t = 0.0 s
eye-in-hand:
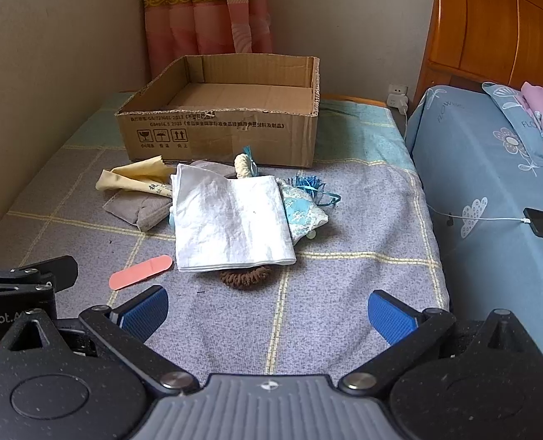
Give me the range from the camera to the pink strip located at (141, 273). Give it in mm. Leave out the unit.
274
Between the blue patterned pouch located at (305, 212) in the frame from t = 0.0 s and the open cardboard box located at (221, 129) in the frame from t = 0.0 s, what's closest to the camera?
blue patterned pouch
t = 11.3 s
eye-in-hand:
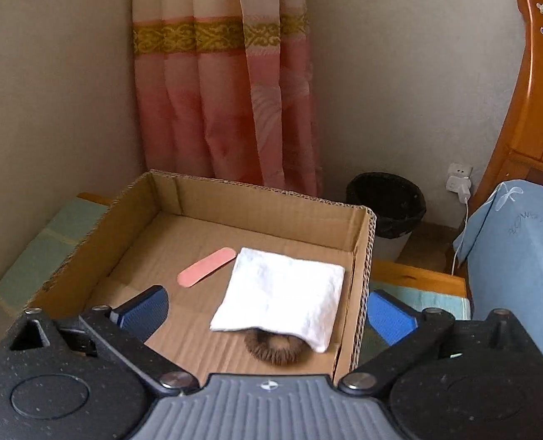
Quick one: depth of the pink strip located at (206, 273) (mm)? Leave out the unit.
303
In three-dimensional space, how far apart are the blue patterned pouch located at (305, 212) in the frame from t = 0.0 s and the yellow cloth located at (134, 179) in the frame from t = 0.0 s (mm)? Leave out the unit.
199
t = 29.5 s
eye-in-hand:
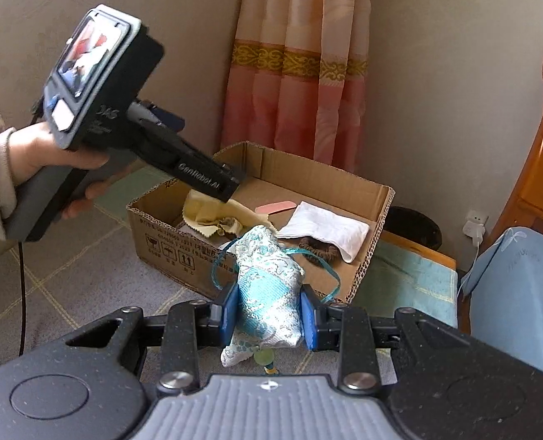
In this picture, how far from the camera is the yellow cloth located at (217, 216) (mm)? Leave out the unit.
374
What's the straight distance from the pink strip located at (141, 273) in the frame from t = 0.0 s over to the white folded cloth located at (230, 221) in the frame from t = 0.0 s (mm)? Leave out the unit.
99
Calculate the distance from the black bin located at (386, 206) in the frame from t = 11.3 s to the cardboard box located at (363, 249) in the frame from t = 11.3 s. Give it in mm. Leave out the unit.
789
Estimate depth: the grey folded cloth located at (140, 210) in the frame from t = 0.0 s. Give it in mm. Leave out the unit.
313
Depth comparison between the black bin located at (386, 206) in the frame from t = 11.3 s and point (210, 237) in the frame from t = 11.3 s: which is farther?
black bin located at (386, 206) in the frame from t = 11.3 s
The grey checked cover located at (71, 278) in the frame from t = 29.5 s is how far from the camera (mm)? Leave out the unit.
313
